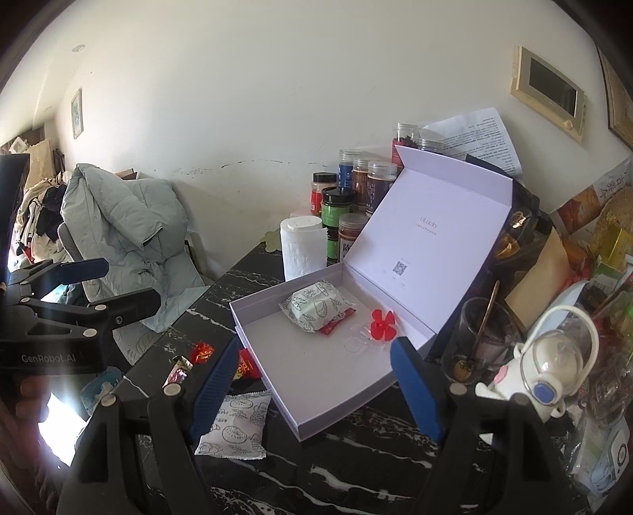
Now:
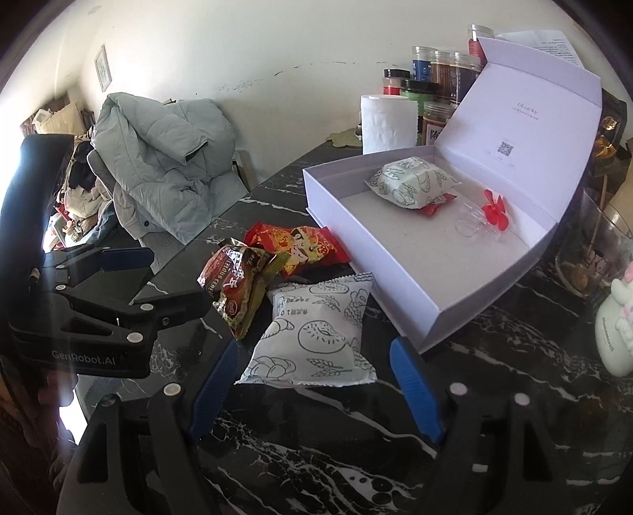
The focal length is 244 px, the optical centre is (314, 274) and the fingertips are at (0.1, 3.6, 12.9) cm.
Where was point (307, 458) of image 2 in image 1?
[236, 496]
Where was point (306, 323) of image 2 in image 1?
[226, 427]
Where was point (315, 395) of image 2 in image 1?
[239, 462]
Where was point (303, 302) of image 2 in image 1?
[224, 414]
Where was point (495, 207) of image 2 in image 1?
[383, 324]
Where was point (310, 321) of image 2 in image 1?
[228, 426]
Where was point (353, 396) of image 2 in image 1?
[260, 463]
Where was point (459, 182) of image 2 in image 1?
[354, 304]
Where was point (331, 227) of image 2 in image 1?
[250, 349]
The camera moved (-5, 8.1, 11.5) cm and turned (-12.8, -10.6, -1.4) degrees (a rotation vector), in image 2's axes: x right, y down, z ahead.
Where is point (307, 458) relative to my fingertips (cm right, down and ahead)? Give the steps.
Match in image 1: (236, 496)
Lens distortion: too large to triangulate
Depth: about 12.6 cm
Right of the camera: about -0.4 cm
Down from the camera: about 12.1 cm
From the fingertips = (right, down, depth) - fingertips = (-0.4, 12.1, 12.6) - (0.1, 3.6, 12.9) = (-0.5, 8.5, -0.3) cm
Between the fingers? no
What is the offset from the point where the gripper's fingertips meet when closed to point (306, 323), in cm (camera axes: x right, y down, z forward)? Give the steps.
Match in image 1: (226, 427)
Lens distortion: too large to triangulate
Depth: about 14.1 cm
Right of the camera = (x - centre x) * depth / focal length = (306 - 314) * 14.1 / 244 = -0.5 cm
Down from the camera = (y - centre y) * depth / focal length = (323 - 274) * 14.1 / 244 = 2.8 cm
From the fingertips = (right, down, depth) - fingertips = (-0.5, 2.8, 14.1) - (0.1, 3.6, 12.9) = (-0.6, -0.8, 1.2) cm
Between the fingers? maybe
